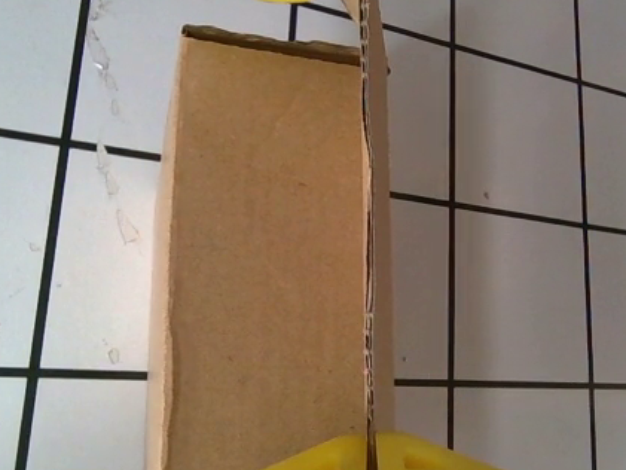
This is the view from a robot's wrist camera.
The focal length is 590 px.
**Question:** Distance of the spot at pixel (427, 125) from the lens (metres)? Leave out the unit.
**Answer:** 0.336

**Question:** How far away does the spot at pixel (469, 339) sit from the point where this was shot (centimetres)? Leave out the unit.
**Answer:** 31.9

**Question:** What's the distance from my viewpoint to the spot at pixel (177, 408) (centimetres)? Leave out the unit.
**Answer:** 12.0

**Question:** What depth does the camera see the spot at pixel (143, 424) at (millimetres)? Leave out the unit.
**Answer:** 258

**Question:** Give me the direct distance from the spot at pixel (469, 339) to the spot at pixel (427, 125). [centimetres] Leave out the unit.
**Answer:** 12.4

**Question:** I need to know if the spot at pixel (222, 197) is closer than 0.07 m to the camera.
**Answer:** No.

